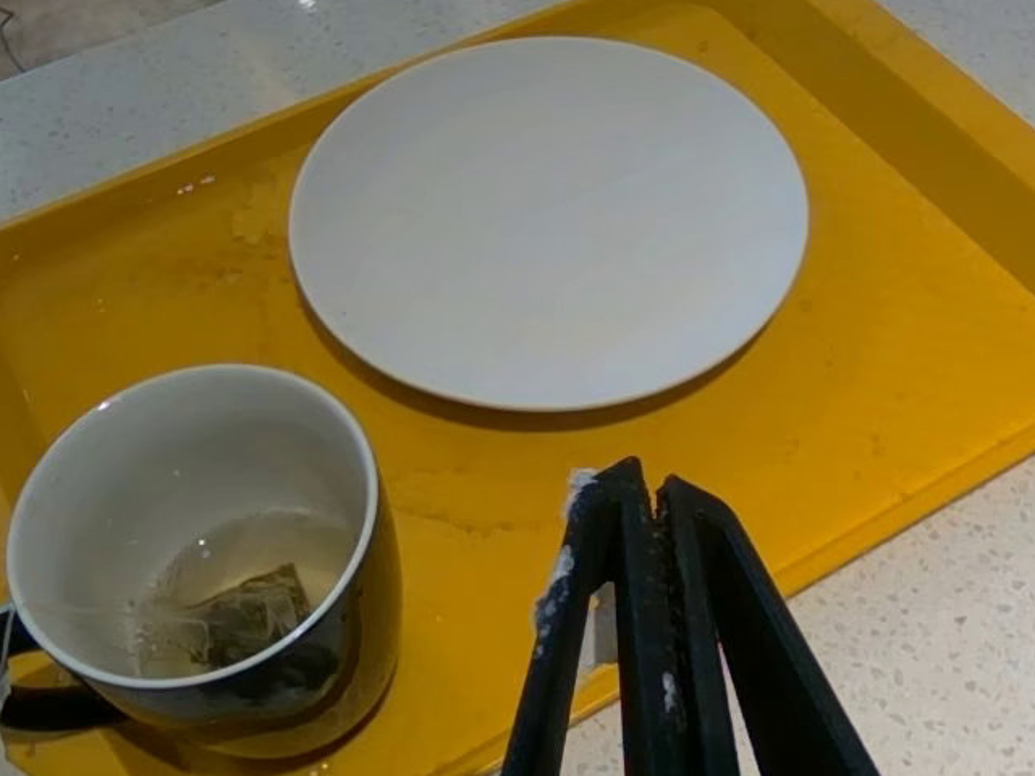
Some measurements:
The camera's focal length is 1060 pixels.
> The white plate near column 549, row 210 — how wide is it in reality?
About 20.1 cm, judging by the image.
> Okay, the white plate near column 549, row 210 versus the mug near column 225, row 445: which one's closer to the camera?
The mug is closer to the camera.
